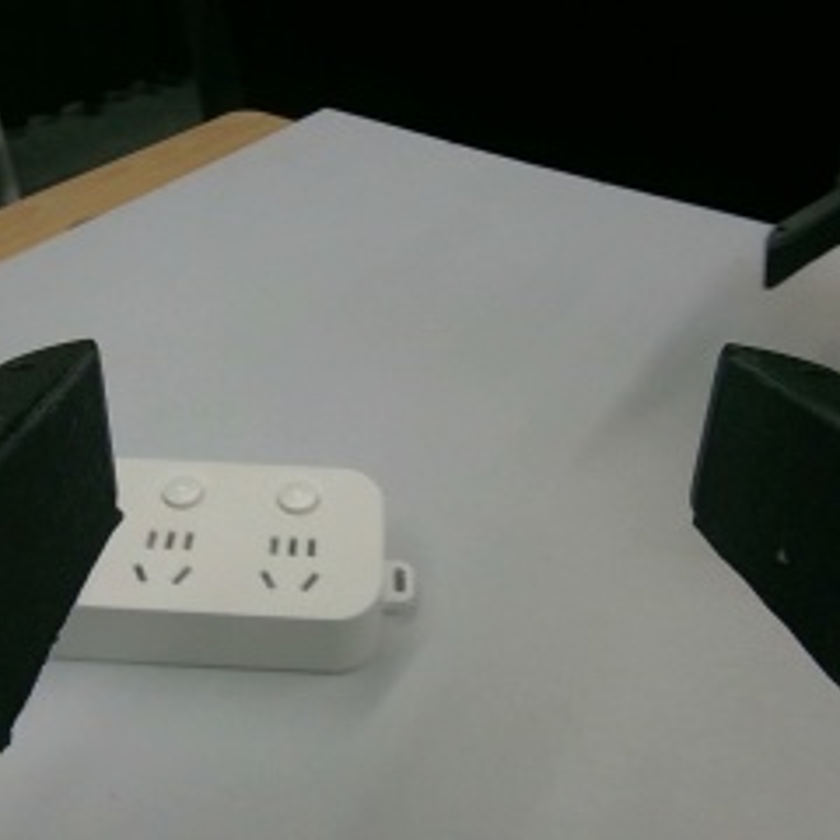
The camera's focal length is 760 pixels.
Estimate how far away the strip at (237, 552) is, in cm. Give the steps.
Real size ≈ 7.3 cm
Edge pixels: (231, 667), (242, 465)
Size in the image = √((242 − 231)² + (667 − 465)²) = 202 px
Distance = focal length × real size ÷ size in the image = 760 × 7.3 ÷ 202 = 27.5 cm
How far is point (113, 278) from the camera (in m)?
0.440
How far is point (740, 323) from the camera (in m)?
0.417
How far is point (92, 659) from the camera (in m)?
0.259
